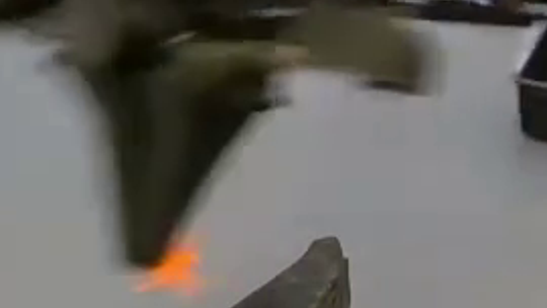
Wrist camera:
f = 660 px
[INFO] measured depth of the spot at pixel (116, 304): 15 inches
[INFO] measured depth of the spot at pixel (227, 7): 9 inches
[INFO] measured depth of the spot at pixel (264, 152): 19 inches
